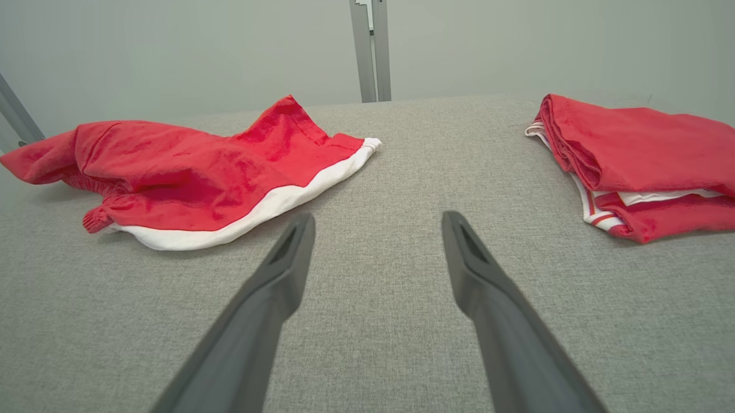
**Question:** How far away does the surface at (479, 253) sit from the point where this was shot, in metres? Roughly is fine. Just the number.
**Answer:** 0.09

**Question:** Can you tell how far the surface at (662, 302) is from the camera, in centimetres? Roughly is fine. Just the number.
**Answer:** 19

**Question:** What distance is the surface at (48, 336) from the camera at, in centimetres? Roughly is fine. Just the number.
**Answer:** 22

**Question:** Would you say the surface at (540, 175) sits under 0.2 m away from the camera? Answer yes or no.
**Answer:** no

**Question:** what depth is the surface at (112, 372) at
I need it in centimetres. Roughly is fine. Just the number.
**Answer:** 20

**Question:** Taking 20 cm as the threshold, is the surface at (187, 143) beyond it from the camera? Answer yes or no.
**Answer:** yes

